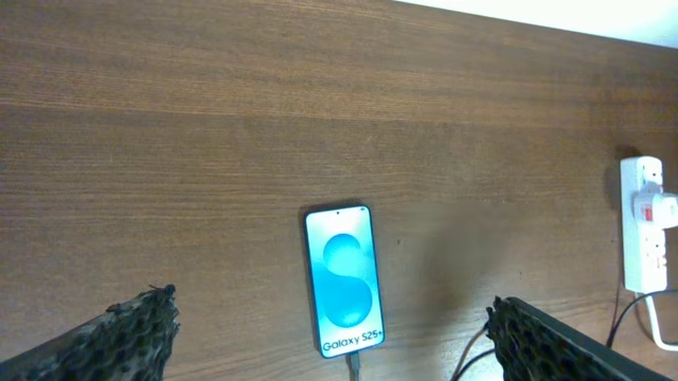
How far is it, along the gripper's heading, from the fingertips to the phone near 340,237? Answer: 24.1 centimetres
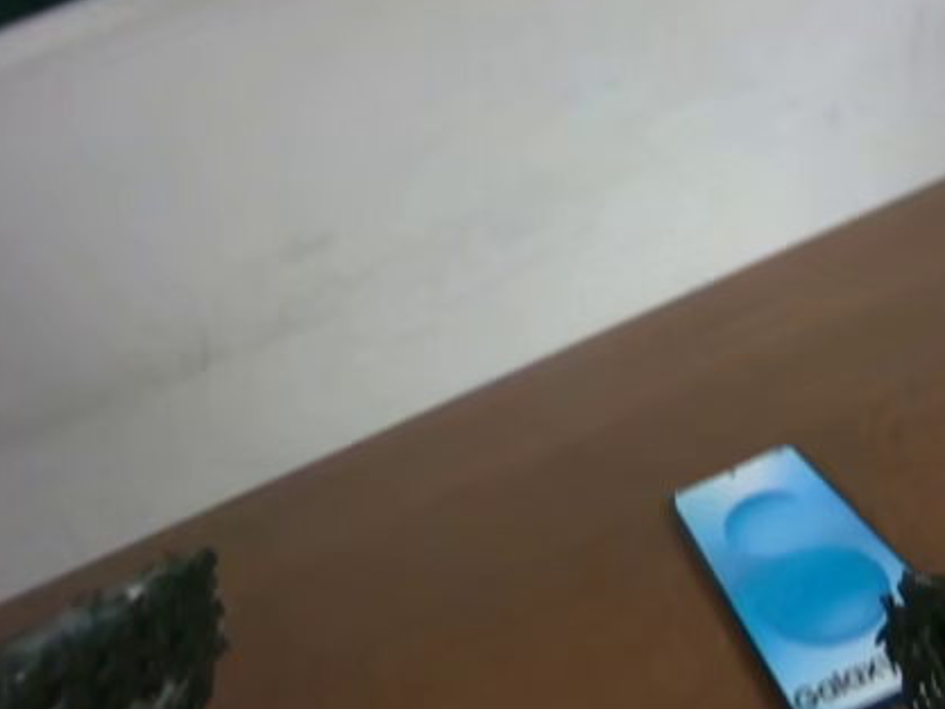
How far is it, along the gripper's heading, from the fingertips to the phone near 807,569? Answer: 18.2 centimetres
